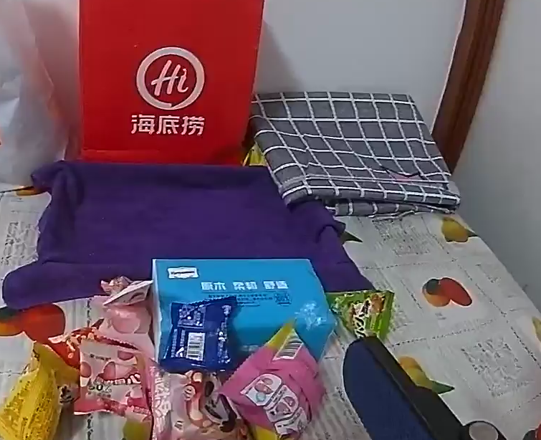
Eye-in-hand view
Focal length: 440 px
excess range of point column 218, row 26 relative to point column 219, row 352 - 7.2 inches.
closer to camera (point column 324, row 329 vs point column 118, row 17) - Point column 324, row 329.
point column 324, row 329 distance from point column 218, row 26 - 14.6 inches.
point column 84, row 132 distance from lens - 20.9 inches.
